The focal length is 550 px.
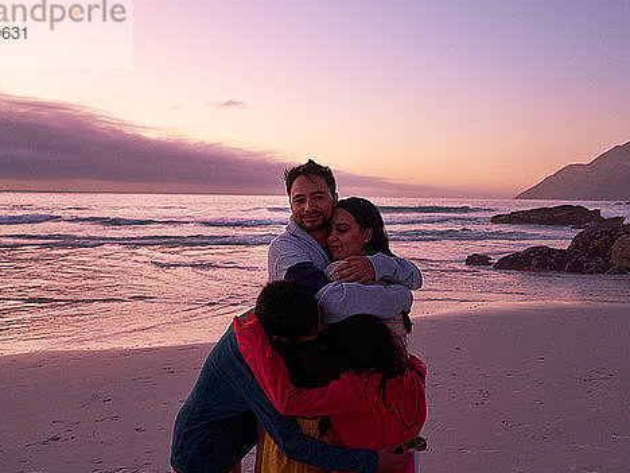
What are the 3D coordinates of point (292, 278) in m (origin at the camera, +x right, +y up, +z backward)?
(-0.09, -0.18, -2.32)

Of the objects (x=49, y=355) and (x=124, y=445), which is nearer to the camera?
(x=124, y=445)

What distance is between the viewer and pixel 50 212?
127 ft

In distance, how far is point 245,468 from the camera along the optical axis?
3996 millimetres

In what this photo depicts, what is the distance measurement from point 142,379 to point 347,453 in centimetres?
442

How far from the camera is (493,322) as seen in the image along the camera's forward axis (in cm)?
847

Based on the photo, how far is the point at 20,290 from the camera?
11900 mm

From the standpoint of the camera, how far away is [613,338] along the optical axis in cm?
718

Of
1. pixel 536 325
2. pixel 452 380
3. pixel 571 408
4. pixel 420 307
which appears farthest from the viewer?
pixel 420 307

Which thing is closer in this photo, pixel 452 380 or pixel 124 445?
pixel 124 445

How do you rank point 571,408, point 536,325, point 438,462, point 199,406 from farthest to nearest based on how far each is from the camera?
point 536,325
point 571,408
point 438,462
point 199,406

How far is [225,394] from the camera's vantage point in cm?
214

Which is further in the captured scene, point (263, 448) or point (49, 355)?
point (49, 355)

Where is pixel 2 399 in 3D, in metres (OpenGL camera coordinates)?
(-2.98, -1.56, -5.33)

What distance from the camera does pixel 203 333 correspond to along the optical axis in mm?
8355

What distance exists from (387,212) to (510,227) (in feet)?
48.2

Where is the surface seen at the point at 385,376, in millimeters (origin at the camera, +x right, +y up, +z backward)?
(263, -520, -2025)

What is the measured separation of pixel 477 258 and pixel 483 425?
13.5 metres

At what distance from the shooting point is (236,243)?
2522 cm

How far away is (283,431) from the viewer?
1.95 meters

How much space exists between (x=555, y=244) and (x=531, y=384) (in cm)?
2239

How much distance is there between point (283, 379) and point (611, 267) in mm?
16059

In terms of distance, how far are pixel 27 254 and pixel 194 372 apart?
15.5m
